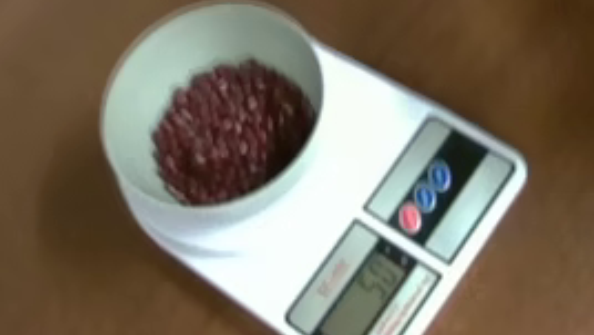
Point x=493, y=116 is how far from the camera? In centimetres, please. 42.5 centimetres.
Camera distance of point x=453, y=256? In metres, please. Maybe 0.379 metres.
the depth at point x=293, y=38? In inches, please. That's 15.1 inches.
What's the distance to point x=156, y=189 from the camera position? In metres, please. It's about 0.382 metres away.
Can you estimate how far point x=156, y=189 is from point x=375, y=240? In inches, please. Best guess: 4.7 inches.
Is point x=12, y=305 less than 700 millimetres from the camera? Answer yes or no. yes
